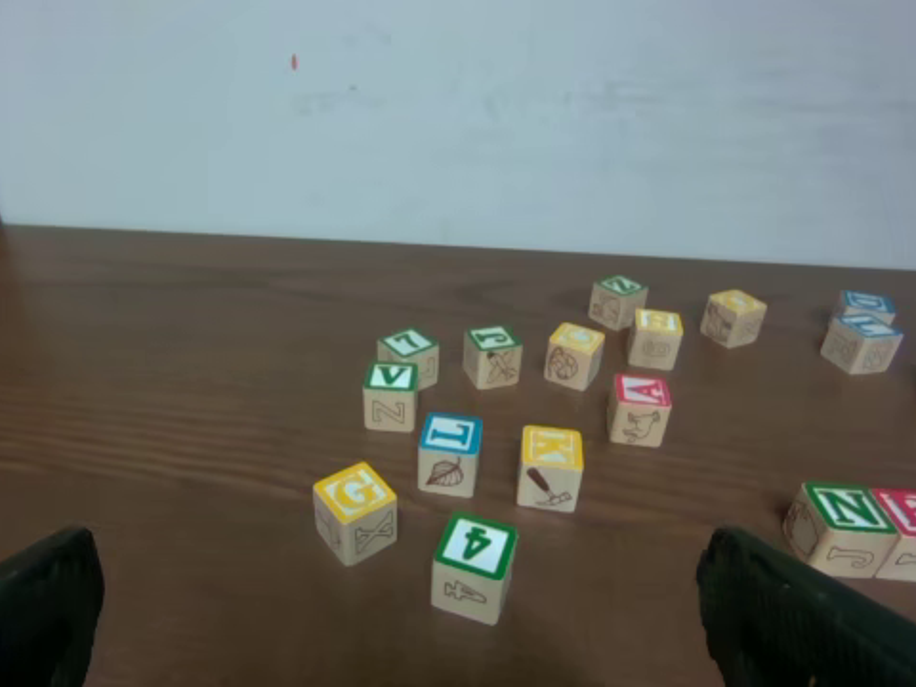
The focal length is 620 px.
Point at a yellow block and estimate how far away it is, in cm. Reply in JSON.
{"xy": [355, 514], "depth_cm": 27.9}
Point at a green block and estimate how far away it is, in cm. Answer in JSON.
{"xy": [472, 565], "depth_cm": 25.6}
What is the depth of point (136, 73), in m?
0.580
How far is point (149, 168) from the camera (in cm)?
62.8
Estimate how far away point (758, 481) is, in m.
0.337
